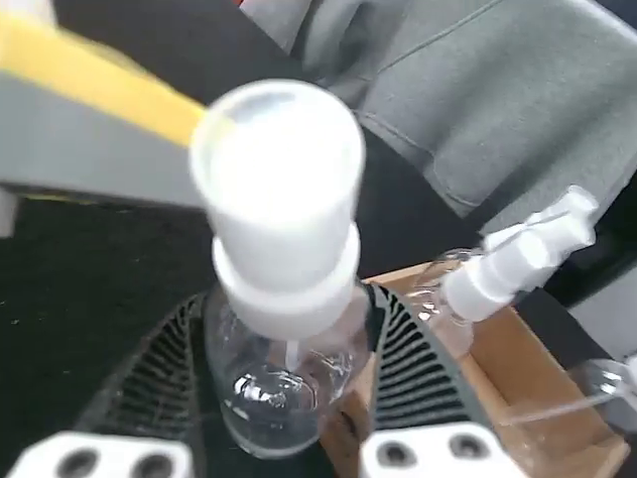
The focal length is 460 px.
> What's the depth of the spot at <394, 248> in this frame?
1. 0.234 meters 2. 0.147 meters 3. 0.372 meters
3.
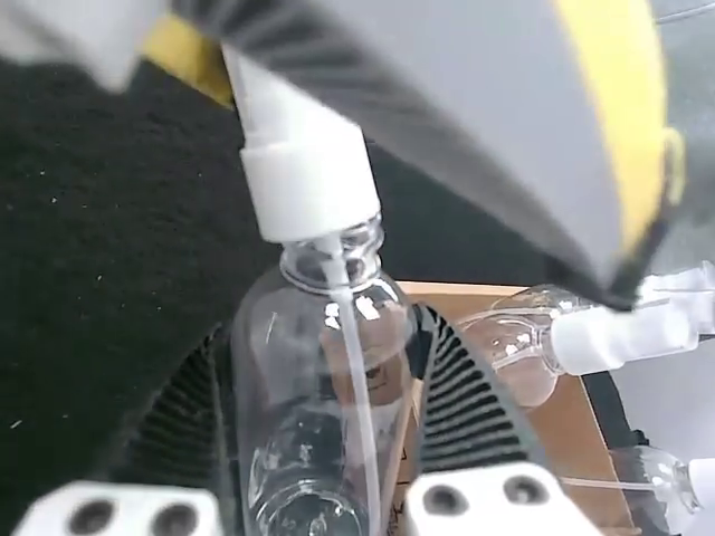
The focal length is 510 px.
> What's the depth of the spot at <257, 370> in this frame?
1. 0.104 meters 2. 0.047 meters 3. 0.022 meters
1.
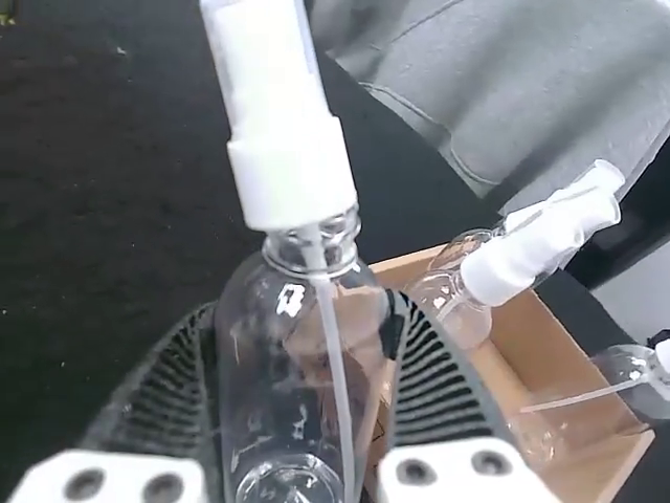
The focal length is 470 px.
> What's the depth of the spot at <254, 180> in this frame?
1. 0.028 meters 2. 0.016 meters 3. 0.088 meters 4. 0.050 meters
3.
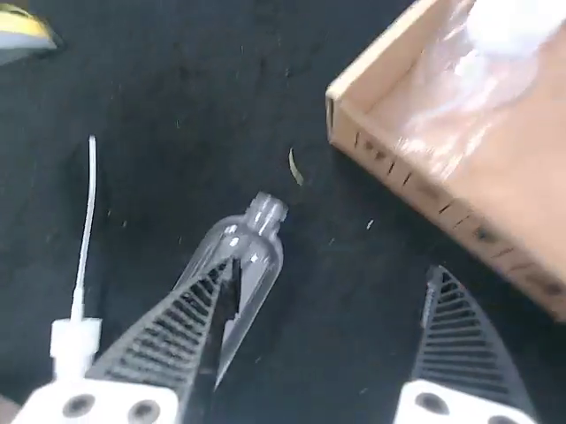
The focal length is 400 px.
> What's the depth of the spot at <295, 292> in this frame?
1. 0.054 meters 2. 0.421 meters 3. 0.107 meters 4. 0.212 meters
4.
